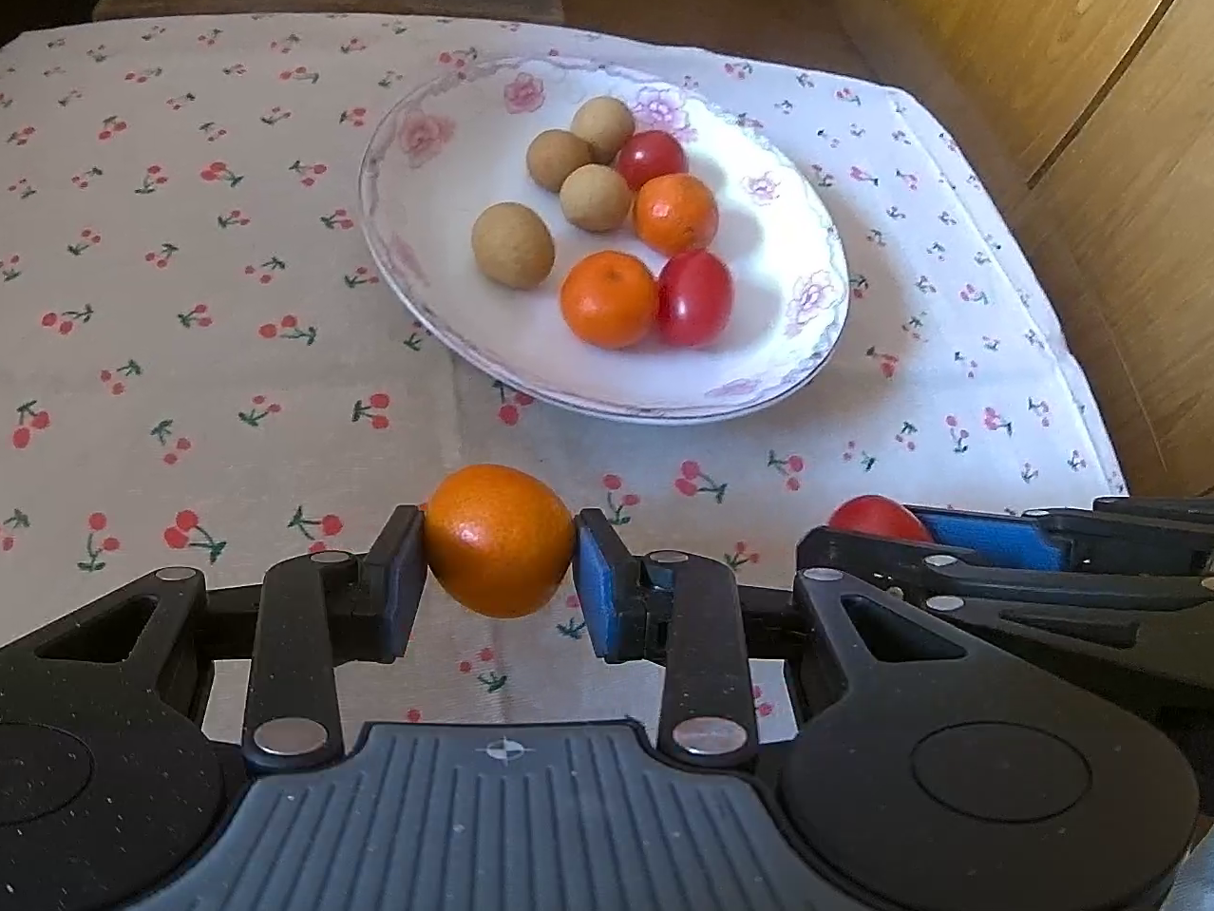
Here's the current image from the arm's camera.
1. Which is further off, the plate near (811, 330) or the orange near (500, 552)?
The plate
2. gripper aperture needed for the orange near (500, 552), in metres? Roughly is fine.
0.03 m
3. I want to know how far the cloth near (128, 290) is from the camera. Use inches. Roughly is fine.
9 in
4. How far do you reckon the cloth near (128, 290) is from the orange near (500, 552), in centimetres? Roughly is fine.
17 cm
